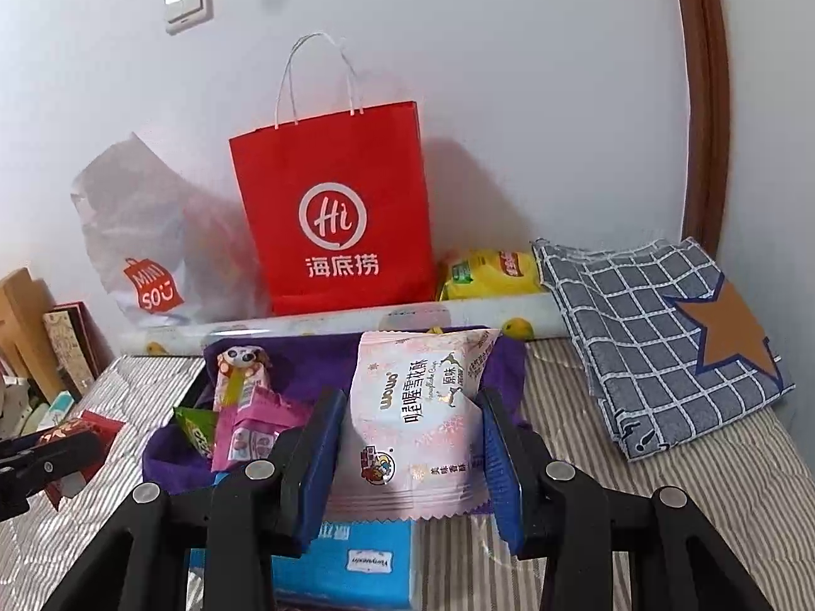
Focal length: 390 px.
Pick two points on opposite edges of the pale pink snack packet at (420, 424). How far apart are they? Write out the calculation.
True size: about 3.9 cm
Opposite edges: (344, 419), (481, 429)
Size in pixels = sqrt((481 - 344)^2 + (429 - 419)^2) = 137 px
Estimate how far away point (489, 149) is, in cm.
52.0
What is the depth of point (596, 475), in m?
0.276
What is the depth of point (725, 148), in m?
0.423
